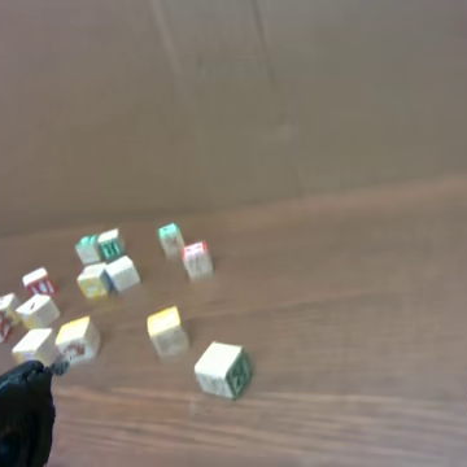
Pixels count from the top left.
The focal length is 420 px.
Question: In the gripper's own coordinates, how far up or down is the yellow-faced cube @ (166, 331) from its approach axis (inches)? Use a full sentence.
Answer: For the arm to point straight at the yellow-faced cube @ (166, 331), its up/down shift in the gripper's frame is 6.7 in down.

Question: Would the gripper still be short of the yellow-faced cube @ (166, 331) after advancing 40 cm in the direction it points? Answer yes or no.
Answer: No.

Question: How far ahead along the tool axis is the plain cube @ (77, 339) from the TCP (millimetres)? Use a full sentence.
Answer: Moving straight along its axis, the tool tip reaches the level of the plain cube @ (77, 339) after 257 mm.

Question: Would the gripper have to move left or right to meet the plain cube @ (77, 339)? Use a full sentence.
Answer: In the photo, the plain cube @ (77, 339) is found to the left of the gripper.

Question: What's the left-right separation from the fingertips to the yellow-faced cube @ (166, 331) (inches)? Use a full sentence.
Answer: The off-center distance of the yellow-faced cube @ (166, 331) from the gripper centerline is 3.9 in left.

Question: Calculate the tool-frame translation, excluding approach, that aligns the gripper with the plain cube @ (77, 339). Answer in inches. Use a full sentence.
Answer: To line the gripper up with the plain cube @ (77, 339) in its own frame, it should move 7.7 in left and 7.7 in down.

